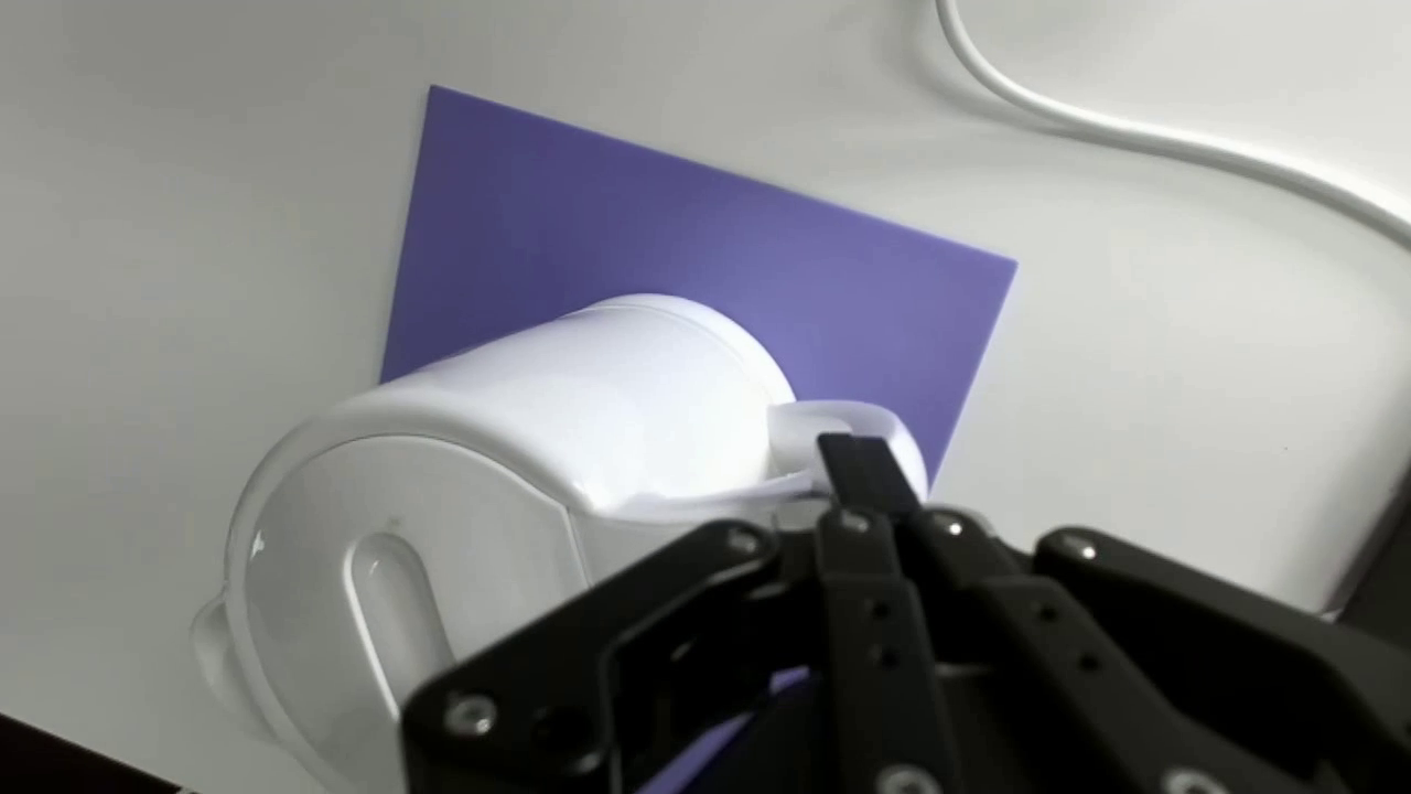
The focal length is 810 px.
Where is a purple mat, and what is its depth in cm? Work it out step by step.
Location: (684, 210)
Opposite edges: (405, 233), (990, 335)
Span in pixels = √((990 - 405)² + (335 - 233)²) = 594 px
Real span ≈ 26.4 cm
Distance from the camera = focal length · real span / span in pixels = 810 · 26.4 / 594 = 36.0 cm
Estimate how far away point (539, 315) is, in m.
0.369
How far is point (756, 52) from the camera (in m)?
0.320
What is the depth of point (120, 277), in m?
0.425
